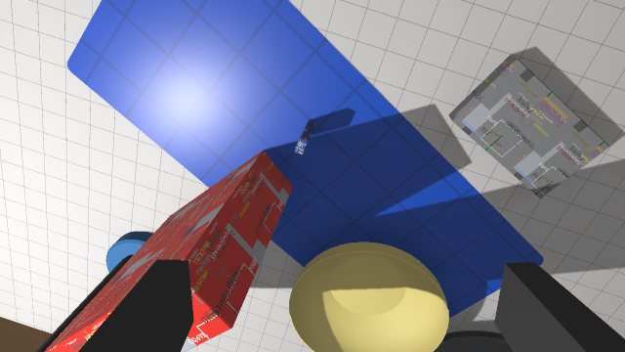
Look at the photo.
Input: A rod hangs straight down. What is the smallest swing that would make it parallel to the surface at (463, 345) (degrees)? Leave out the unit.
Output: 90
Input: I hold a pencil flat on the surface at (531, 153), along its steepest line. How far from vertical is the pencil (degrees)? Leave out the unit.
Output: 90
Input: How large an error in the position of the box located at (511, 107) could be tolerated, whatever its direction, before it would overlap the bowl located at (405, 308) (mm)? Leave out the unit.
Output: 119
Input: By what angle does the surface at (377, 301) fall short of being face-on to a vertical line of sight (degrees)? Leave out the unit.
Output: 0
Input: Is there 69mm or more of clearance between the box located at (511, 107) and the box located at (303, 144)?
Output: Yes.
